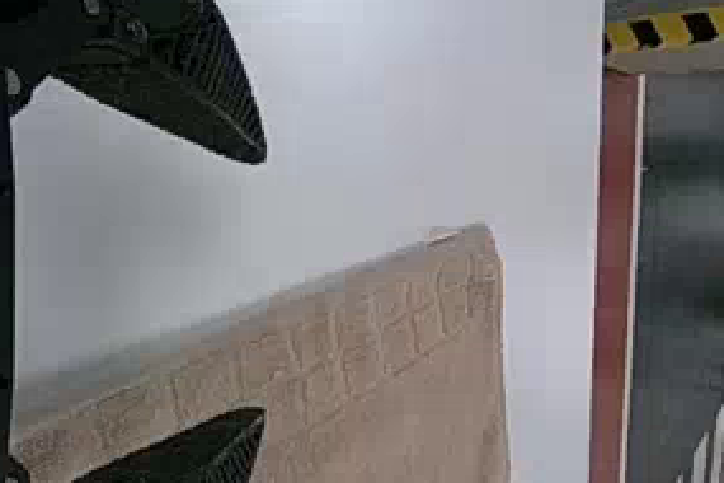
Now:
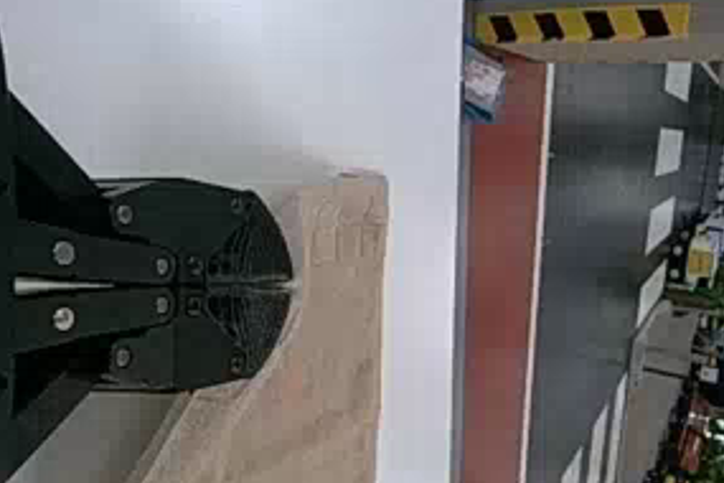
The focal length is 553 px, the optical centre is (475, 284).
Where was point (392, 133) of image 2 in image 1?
[541, 98]
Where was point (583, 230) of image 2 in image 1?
[678, 247]
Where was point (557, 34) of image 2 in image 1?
[653, 41]
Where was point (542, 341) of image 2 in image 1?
[638, 363]
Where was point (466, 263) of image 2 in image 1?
hidden
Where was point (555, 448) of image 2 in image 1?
[653, 477]
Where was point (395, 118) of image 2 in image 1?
[543, 82]
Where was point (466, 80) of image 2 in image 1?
hidden
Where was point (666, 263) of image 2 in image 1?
out of view
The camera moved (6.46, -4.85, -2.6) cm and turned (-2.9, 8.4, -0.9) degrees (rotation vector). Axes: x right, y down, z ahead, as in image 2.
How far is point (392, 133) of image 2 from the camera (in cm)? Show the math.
Match in image 1: (541, 98)
Lens distortion: small
With the camera's turn undone = (541, 98) rotated by (2.9, -8.4, 0.9) degrees = (463, 68)
Parallax in x = 463 - 392 = 71 px
Pixels from centre = 463 - 475 = -12 px
Depth = (focal length · move right - pixels from centre · move ahead) / parallax = (553 · 6.46 - (-12) · (-2.6)) / 71 = (3572.38 - 31.2) / 71 = 3541.18 / 71 = 49.9 cm
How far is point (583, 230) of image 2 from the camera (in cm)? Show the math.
Match in image 1: (678, 247)
Lens distortion: small
With the camera's turn undone = (678, 247) rotated by (2.9, -8.4, 0.9) degrees = (592, 223)
Parallax in x = 592 - 583 = 9 px, too small to triangulate
Depth by eye ≈ 403.4 cm
